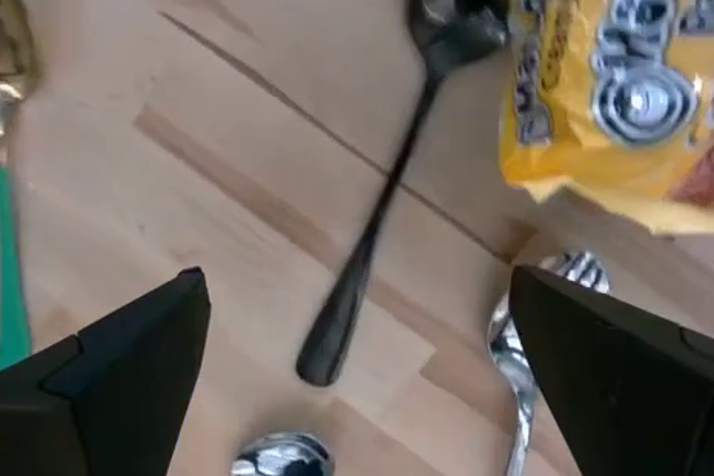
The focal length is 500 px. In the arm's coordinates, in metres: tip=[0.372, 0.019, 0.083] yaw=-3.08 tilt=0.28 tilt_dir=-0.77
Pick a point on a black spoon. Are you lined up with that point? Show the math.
Black spoon: at (392, 185)
Spot straight below the gripper: (393, 223)
Offset right in the picture ≈ 0.000 m
Offset up in the picture ≈ 0.015 m
Picture right, in the arm's axes = (cos(yaw), sin(yaw)) = (cos(-3.08), sin(-3.08)) = (-0.998, -0.062)
Picture up, in the arm's axes = (-sin(yaw), cos(yaw)) = (0.062, -0.998)
Move = offset right × picture right + offset up × picture up = 0.000 × (-0.998, -0.062) + 0.015 × (0.062, -0.998) = (0.001, -0.015) m
New position = tip + move = (0.372, 0.019) + (0.001, -0.015) = (0.373, 0.004) m
Distance to move = √(0.001² + (-0.015)²) = 0.015 m
Lined up (within 0.02 m)? 0.015 < 0.02, so yes
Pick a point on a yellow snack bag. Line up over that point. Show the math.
Yellow snack bag: at (665, 77)
Spot straight below the gripper: (393, 223)
Offset right in the picture ≈ 0.068 m
Offset up in the picture ≈ 0.049 m
Picture right, in the arm's axes = (cos(yaw), sin(yaw)) = (cos(-3.08), sin(-3.08)) = (-0.998, -0.062)
Picture up, in the arm's axes = (-sin(yaw), cos(yaw)) = (0.062, -0.998)
Move = offset right × picture right + offset up × picture up = 0.068 × (-0.998, -0.062) + 0.049 × (0.062, -0.998) = (-0.065, -0.053) m
New position = tip + move = (0.372, 0.019) + (-0.065, -0.053) = (0.307, -0.034) m
Distance to move = √((-0.065)² + (-0.053)²) = 0.084 m
Lined up to begin with (within 0.02 m)? 0.084 ≥ 0.02, so no
